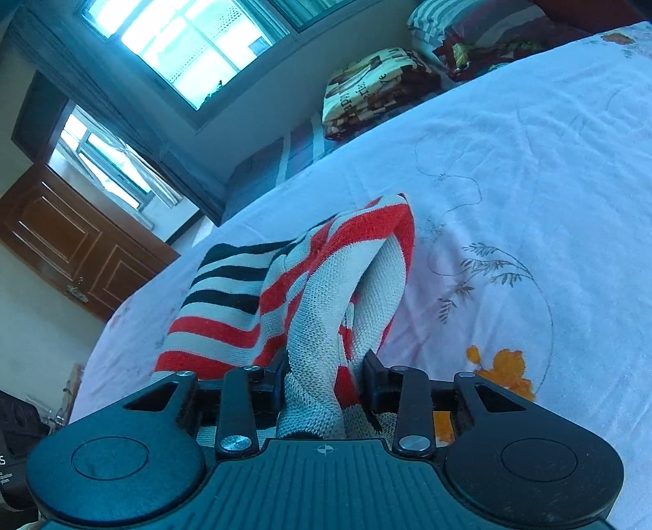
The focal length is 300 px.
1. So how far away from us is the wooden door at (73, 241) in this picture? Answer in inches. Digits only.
66.9
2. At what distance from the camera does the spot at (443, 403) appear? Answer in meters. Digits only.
0.085
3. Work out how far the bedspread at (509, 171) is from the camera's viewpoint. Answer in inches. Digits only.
8.0
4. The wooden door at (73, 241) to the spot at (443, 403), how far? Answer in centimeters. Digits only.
254.2
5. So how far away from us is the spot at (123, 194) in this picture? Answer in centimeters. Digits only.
340.6
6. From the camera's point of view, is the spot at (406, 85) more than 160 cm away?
no
